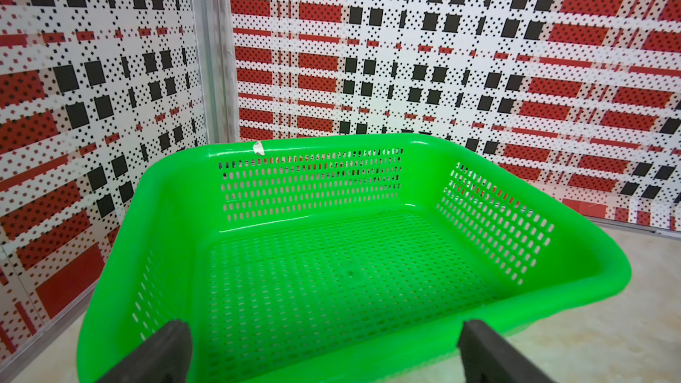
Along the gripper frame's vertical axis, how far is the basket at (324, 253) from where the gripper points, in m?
down 0.137
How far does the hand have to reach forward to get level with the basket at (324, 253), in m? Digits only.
0.195
